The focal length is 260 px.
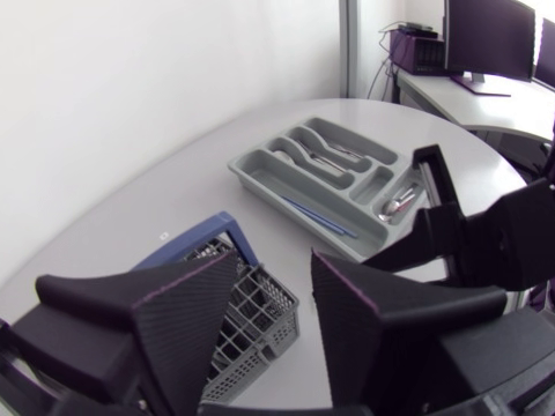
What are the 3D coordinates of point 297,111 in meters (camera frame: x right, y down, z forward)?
(0.066, -0.316, 0.817)

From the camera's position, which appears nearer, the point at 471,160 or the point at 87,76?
the point at 87,76

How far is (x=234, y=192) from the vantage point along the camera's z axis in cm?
56.6

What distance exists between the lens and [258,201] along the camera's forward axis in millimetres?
537

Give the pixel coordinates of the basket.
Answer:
(261, 324)

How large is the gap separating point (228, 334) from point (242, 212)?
301mm

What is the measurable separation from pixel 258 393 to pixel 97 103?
67.7 centimetres

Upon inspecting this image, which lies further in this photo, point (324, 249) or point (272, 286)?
point (324, 249)

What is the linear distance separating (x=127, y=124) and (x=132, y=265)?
37.2 cm

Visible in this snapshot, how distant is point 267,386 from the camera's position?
28.9cm

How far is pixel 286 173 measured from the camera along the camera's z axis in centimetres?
54.2

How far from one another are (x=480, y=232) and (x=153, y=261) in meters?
0.224

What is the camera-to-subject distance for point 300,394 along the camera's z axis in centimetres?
27.7

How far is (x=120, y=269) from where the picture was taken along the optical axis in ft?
1.454

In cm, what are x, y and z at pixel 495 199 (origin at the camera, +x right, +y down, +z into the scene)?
(49.9, -0.9, 44.9)

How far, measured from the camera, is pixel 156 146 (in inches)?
26.87

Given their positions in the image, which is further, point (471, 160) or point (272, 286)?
point (471, 160)

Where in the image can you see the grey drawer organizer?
(260,175)

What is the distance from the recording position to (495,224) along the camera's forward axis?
0.103 m
